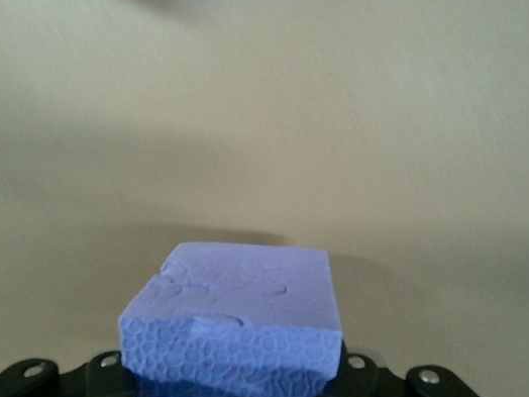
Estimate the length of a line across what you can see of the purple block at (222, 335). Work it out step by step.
Real size ≈ 5.8 cm
Endpoints: (120, 335), (341, 335)
Size in the image = 341 - 120 = 221 px
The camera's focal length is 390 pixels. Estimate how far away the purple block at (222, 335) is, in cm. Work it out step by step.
Distance from the camera = focal length · real size / size in the image = 390 · 5.8 / 221 = 10.2 cm
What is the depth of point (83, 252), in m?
0.197
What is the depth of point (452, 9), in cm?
16.9
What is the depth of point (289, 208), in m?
0.187
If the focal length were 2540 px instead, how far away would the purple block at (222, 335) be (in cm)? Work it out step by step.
Distance from the camera = focal length · real size / size in the image = 2540 · 5.8 / 221 = 66.7 cm
